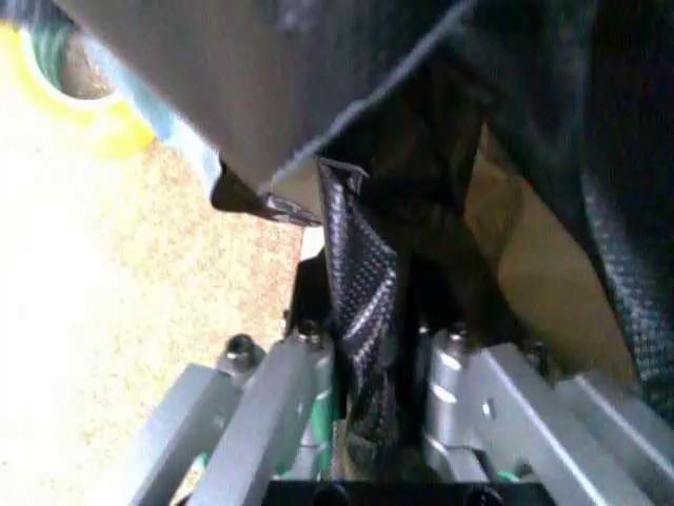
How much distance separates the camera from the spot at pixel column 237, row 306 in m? 0.330 m
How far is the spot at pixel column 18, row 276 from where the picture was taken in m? 0.288 m
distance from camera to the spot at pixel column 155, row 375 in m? 0.308 m
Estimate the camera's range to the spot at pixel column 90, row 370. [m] 0.295 m
